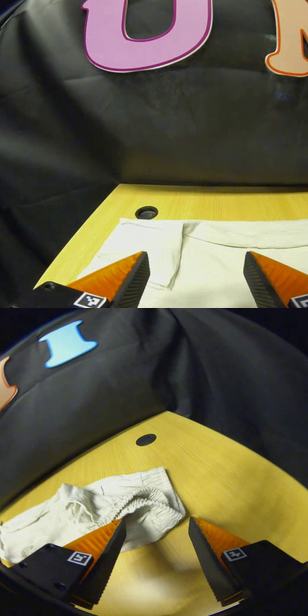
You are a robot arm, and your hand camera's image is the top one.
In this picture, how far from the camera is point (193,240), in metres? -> Looks like 0.307 metres.
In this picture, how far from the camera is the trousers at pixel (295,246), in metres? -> Looks like 0.222 metres.
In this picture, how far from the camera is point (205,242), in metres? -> Looks like 0.297 metres.
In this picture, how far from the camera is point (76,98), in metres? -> Looks like 0.419 metres.
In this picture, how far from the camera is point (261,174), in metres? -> Looks like 0.401 metres.
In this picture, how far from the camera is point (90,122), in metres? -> Looks like 0.452 metres.
